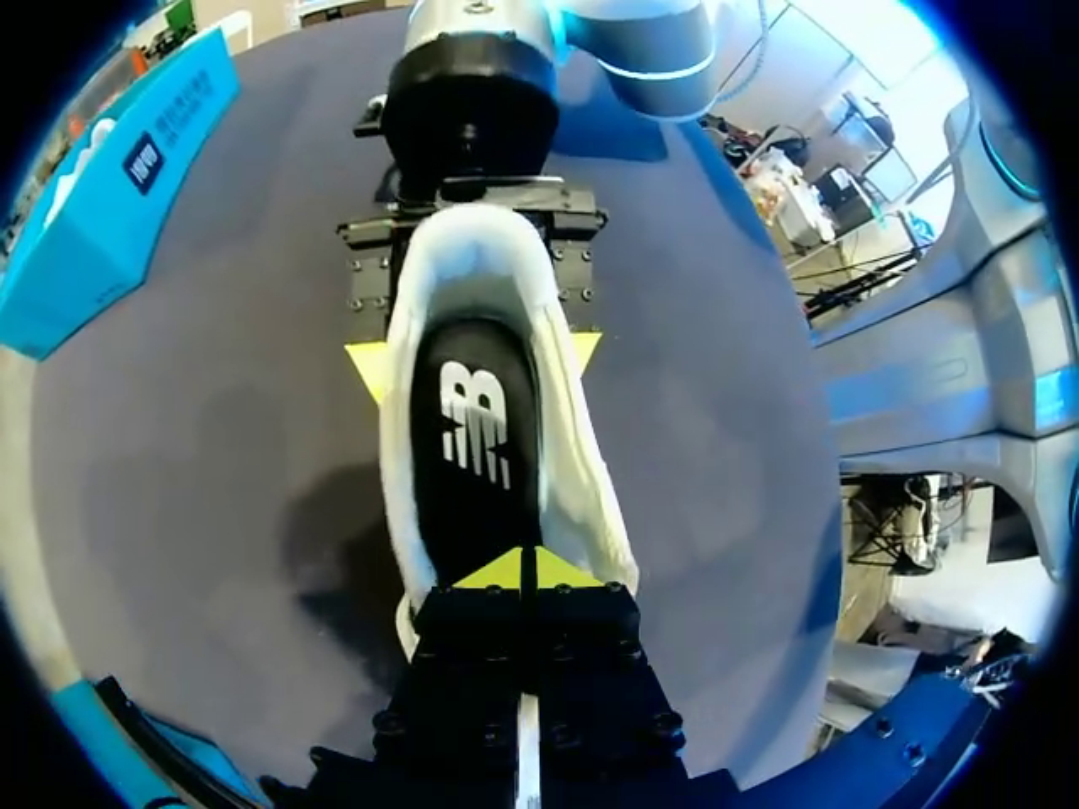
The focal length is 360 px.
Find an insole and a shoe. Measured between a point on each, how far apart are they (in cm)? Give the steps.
Insole: at (474, 388), depth ≈ 16.0 cm
Shoe: at (493, 467), depth ≈ 15.8 cm
Offset in the image plane ≈ 3.7 cm
Depth offset = 16.0 − 15.8 = 0.2 cm
Total distance = √(offset in the image plane² + depth offset²) = √(3.7² + 0.2²) = 3.7 cm
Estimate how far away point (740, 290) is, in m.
0.271
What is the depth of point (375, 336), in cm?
14.4
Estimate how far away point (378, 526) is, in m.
0.176
